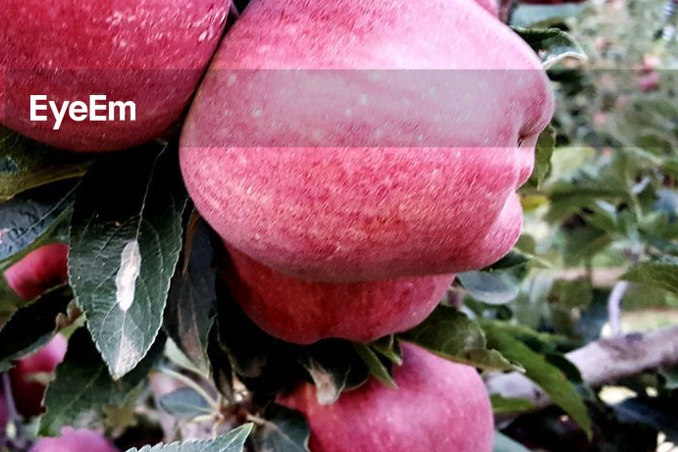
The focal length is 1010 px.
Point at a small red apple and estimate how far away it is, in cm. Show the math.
Pixel: (329, 301)
Endpoints: (234, 296), (432, 312)
Size in the image = sqrt((432 - 234)^2 + (312 - 296)^2) = 199 px
Actual size: about 4.9 cm
Depth = focal length * actual size / size in the image = 1010 * 4.9 / 199 = 24.9 cm
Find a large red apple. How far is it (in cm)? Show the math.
Pixel: (366, 124)
Endpoints: (182, 135), (551, 111)
Size in the image = sqrt((551 - 182)^2 + (135 - 111)^2) = 370 px
Actual size: about 7.4 cm
Depth = focal length * actual size / size in the image = 1010 * 7.4 / 370 = 20.2 cm
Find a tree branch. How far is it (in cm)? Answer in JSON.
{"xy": [622, 359], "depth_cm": 38.7}
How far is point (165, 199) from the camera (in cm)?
23.2
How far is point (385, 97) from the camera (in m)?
0.197
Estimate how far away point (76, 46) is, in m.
0.189
